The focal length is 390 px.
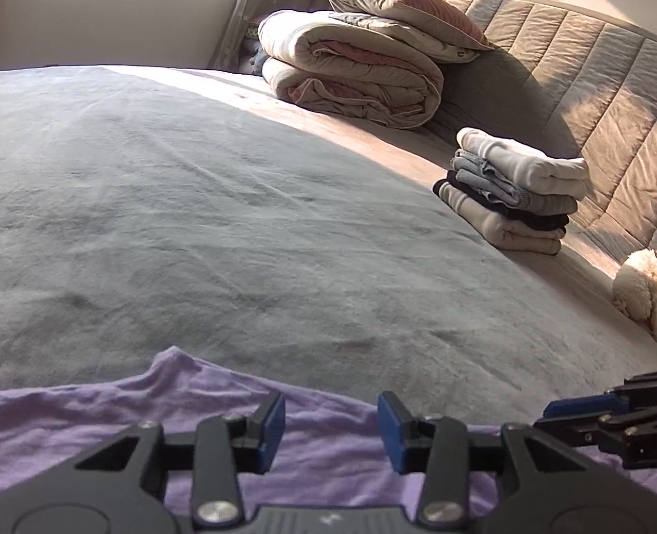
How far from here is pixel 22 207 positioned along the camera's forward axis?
0.27 meters

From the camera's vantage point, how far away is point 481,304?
0.36 meters

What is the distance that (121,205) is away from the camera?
32.1cm

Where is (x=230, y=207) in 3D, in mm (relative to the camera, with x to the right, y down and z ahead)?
(-98, -61, 376)

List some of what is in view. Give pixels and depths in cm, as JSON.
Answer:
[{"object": "padded headboard", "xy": [635, 126], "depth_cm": 69.6}, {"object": "pillow", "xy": [398, 2], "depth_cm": 89.5}]

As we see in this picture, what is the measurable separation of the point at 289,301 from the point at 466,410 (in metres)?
0.15

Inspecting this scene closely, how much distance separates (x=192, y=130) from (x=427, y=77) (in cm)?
82.8

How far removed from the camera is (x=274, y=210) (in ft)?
1.31

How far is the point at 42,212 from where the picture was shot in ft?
0.90

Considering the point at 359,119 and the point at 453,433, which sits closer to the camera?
the point at 453,433

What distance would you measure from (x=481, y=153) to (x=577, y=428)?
18.64 inches

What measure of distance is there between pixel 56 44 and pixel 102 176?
2.24 meters

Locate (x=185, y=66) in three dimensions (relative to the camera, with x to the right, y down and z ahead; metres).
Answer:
(-0.894, -1.294, 2.086)

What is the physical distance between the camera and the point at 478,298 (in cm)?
37.1

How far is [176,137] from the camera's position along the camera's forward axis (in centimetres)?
52.2

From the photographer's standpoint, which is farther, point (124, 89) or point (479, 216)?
point (124, 89)

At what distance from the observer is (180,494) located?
131 millimetres

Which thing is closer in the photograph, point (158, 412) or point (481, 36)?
point (158, 412)
